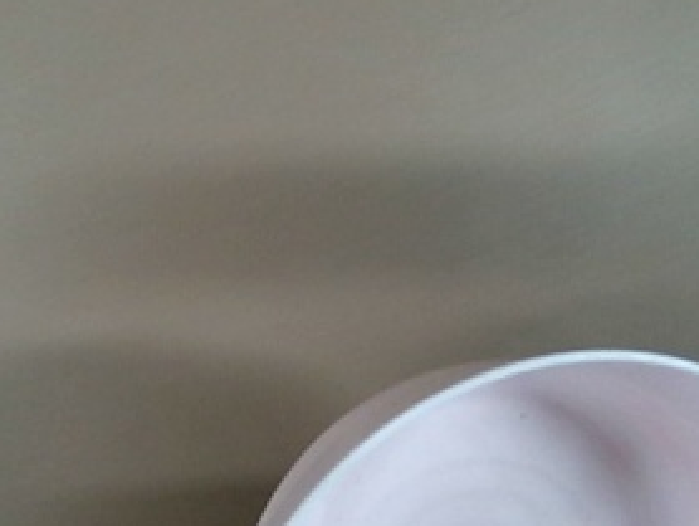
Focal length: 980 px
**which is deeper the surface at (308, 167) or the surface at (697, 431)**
The surface at (308, 167)

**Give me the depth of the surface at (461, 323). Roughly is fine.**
27 cm

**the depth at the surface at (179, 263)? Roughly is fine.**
25 cm

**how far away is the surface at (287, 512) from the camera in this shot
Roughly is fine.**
16 cm

